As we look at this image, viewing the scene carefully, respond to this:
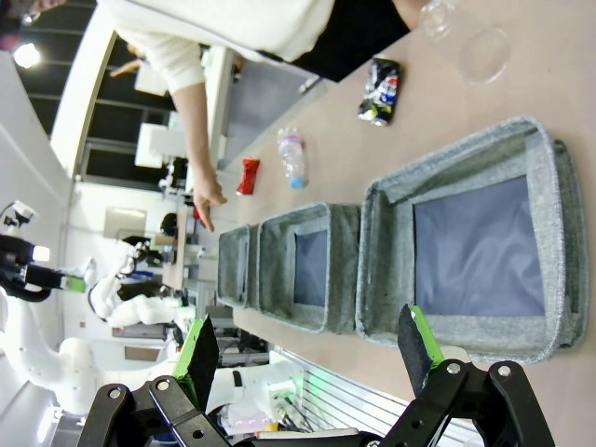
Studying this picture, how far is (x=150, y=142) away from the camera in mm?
4717

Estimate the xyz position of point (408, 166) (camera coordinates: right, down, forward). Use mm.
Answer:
(138, -80, 398)

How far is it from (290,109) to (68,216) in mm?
4298

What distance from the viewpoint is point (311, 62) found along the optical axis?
766 millimetres

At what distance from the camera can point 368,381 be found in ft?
1.721

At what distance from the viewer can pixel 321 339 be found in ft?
2.181

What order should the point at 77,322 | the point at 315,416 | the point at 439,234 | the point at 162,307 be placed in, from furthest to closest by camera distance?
the point at 77,322
the point at 162,307
the point at 315,416
the point at 439,234

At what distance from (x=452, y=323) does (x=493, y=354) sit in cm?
10.0

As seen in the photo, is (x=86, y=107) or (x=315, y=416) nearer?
(x=315, y=416)

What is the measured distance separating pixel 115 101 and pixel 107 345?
415.4 centimetres

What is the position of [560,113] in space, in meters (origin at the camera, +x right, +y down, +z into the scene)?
(0.293, -0.131, 0.279)

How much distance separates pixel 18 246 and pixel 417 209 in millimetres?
628

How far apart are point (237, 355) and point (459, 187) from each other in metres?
2.510

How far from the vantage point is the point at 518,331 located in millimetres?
301

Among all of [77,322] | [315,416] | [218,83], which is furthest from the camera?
[77,322]

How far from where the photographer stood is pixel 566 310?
24.3 centimetres

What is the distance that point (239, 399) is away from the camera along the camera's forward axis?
36.77 inches

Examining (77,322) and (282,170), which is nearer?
(282,170)

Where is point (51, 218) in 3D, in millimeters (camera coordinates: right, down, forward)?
(-3599, -191, 4115)

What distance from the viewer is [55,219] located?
14.222 feet

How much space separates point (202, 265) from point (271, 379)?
2693 millimetres

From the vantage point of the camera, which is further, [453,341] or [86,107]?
[86,107]

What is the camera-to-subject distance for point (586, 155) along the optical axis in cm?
25.3
